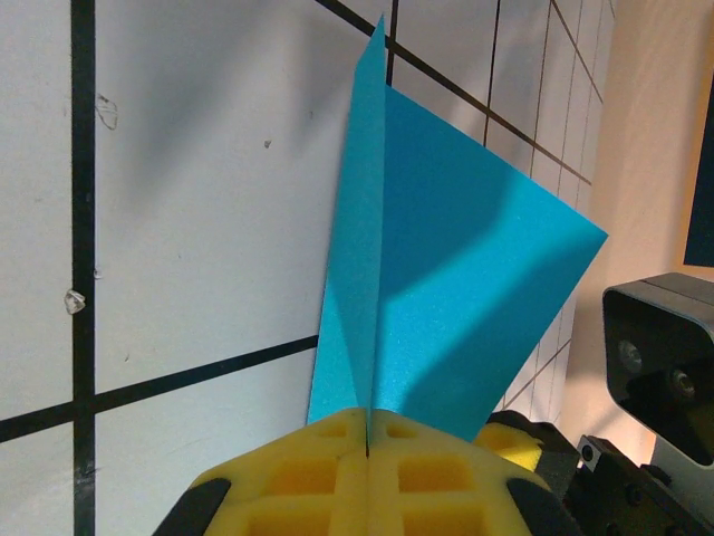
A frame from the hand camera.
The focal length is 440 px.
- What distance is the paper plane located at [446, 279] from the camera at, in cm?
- around 12.2 cm
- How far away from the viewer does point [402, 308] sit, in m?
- around 0.123 m
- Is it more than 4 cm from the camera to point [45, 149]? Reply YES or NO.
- YES
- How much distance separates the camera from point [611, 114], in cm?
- around 58.9 cm
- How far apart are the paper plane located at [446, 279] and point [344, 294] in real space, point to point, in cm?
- around 3.0 cm
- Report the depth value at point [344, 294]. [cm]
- around 12.9 cm
